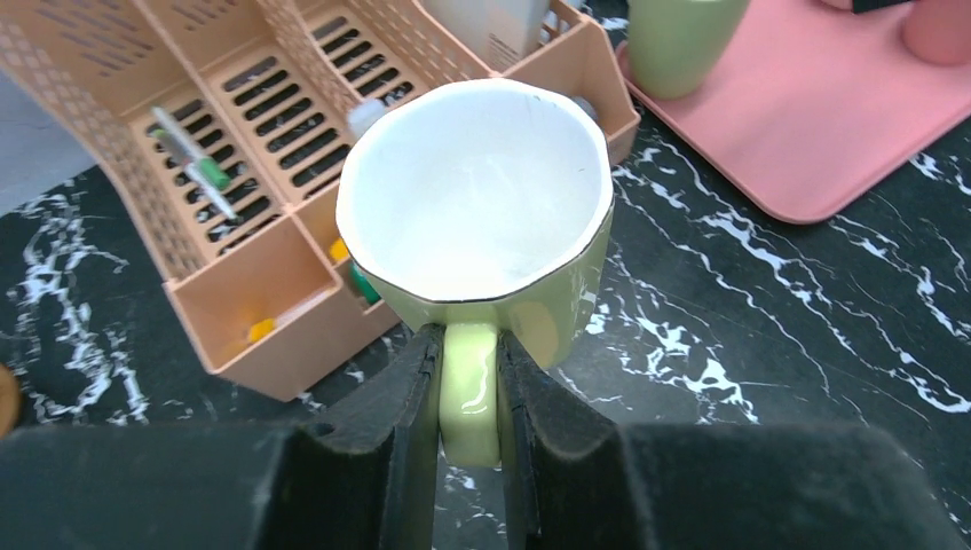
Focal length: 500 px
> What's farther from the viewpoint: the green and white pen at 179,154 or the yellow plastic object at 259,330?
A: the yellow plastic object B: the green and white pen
B
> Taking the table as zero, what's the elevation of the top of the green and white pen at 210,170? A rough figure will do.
2 centimetres
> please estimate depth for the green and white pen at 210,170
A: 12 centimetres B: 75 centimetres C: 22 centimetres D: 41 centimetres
D
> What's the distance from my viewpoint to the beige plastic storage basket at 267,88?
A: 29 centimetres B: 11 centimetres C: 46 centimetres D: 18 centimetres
C
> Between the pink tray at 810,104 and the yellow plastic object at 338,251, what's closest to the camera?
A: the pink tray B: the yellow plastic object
B
